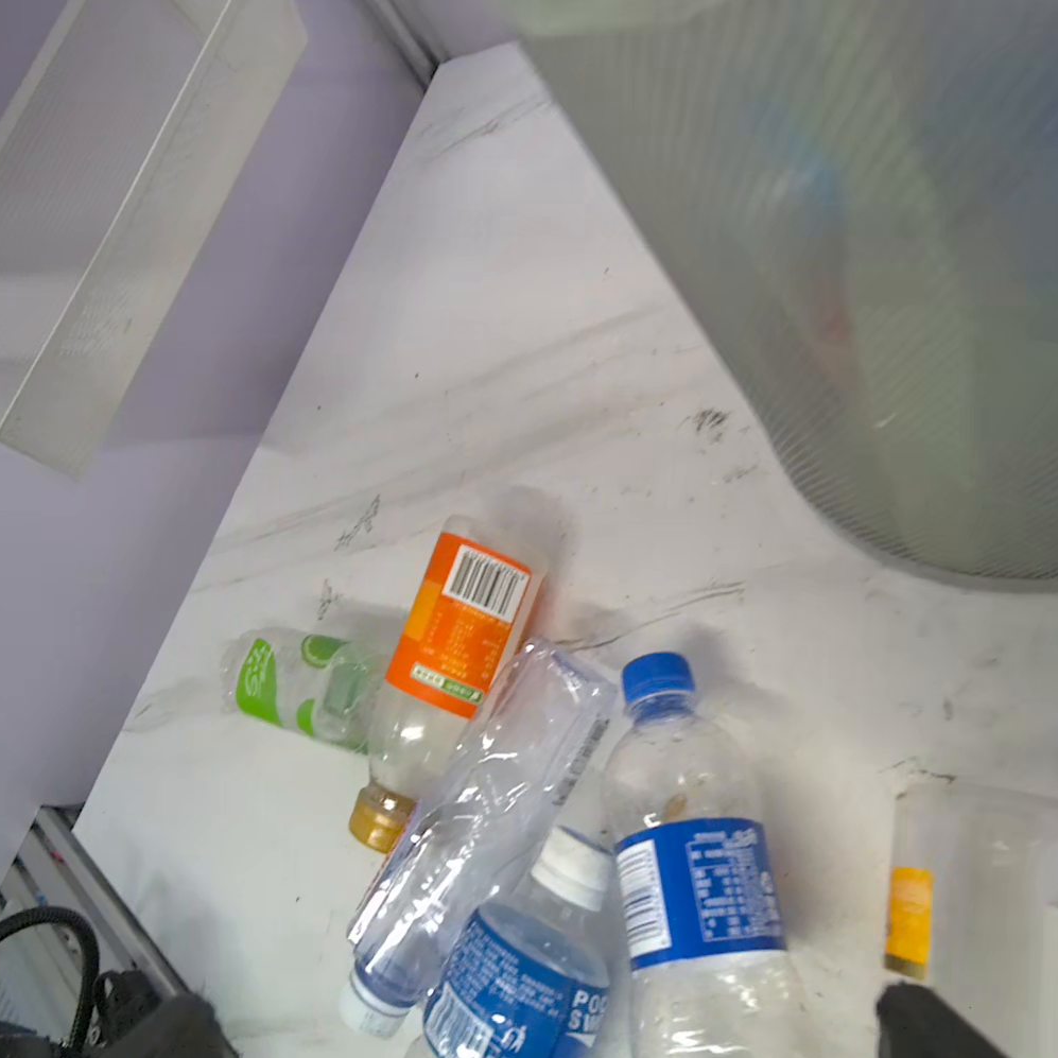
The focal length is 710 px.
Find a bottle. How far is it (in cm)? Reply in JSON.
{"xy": [724, 1041], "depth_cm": 22.3}
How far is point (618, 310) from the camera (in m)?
0.432
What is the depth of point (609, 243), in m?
0.456
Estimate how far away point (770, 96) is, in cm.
11.2
